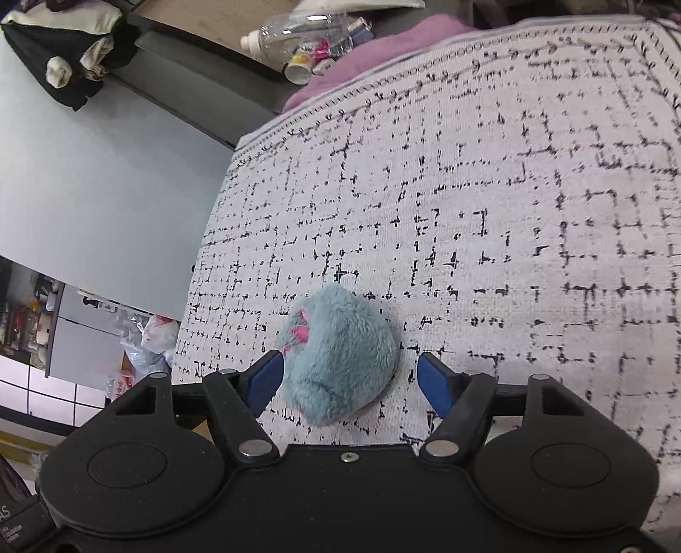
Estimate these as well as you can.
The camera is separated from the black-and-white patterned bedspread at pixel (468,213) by 8.8 in.
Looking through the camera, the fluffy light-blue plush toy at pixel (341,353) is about 7.8 in away.
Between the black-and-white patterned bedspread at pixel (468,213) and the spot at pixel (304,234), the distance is 7.5 in.
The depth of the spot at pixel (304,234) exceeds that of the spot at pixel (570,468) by 12.2 in.
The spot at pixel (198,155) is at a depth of 53.8 in.
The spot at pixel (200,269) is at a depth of 19.8 in.
